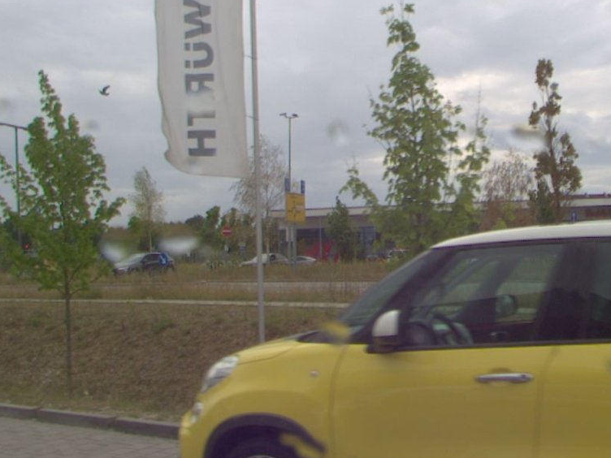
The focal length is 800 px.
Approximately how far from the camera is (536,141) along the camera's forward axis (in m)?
18.5

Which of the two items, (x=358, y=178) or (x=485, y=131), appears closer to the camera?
(x=485, y=131)

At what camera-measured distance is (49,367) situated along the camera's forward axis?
1761cm

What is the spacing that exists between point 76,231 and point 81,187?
1.04 metres

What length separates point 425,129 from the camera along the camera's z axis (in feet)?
32.2

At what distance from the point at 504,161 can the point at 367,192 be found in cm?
3098

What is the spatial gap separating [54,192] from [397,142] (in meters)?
6.30

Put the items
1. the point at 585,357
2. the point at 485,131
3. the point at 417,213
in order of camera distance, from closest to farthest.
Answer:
the point at 585,357
the point at 485,131
the point at 417,213

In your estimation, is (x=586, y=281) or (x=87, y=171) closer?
(x=586, y=281)

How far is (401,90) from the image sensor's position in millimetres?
10597

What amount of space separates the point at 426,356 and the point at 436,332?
187 millimetres

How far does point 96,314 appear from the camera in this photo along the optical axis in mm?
18936

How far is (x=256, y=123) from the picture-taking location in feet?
43.2

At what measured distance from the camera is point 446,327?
12.6ft

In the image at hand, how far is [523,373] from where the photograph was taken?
3425mm

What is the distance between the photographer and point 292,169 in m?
47.1

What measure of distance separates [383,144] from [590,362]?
7610 mm

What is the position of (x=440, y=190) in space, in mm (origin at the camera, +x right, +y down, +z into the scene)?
(1823, -499, 10498)

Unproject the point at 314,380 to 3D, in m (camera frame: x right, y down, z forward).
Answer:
(0.05, 0.72, 3.96)

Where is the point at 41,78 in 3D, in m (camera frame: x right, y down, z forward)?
(-4.46, -2.47, 14.42)

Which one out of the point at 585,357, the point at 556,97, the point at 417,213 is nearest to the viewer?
the point at 585,357

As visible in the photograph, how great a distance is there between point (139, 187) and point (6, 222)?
3874 centimetres

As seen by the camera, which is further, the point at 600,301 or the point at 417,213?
the point at 417,213
